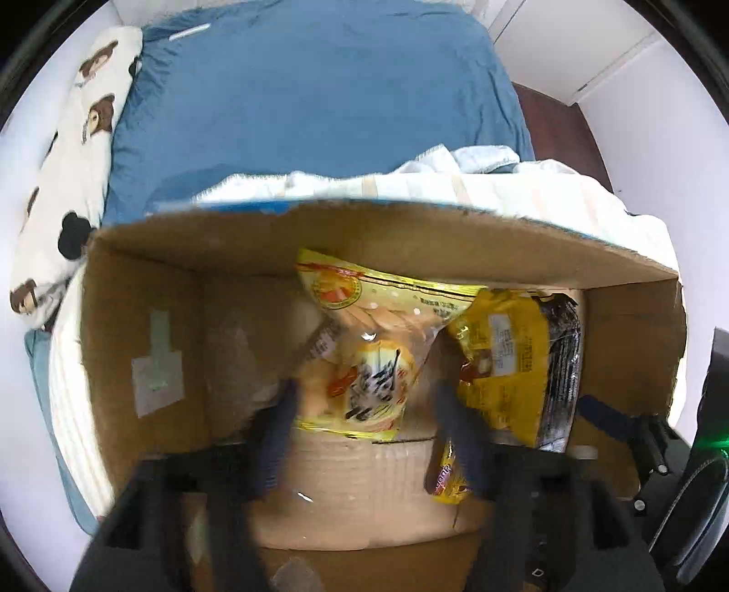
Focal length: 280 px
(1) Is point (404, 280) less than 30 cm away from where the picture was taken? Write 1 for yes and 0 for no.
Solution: 1
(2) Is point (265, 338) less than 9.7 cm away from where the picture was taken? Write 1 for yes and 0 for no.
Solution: 0
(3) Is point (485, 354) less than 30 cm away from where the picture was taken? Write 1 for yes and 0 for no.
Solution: 1
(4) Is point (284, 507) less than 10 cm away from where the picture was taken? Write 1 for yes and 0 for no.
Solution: 0
